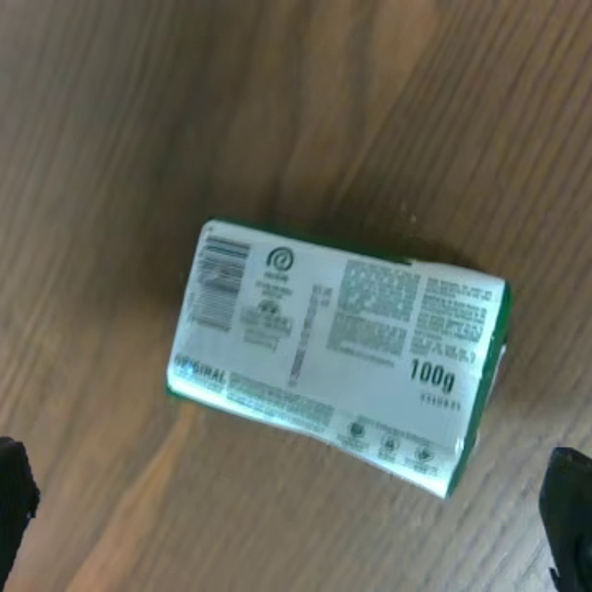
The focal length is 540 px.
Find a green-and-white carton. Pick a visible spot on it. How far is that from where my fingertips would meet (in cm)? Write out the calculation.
Where the fingertips would meet: at (278, 489), depth: about 9.5 cm
Green-and-white carton: at (341, 342), depth: about 13.9 cm
Ahead = object depth - fingertip depth = 13.9 - 9.5 = 4.4 cm
Right of the fingertips: about 1.6 cm
Down from the fingertips: about -2.2 cm
Distance = sqrt(ahead^2 + right^2 + down^2) = sqrt(4.4^2 + 1.6^2 + (-2.2)^2) = 5.2 cm
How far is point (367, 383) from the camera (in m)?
0.14
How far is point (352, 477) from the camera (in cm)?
16.8
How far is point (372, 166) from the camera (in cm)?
16.7
